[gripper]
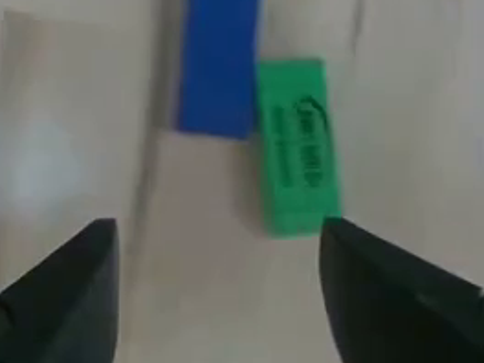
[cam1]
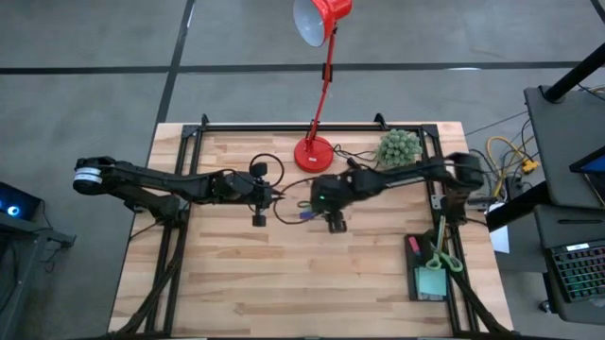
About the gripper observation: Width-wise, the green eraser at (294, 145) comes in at 0.8 in.
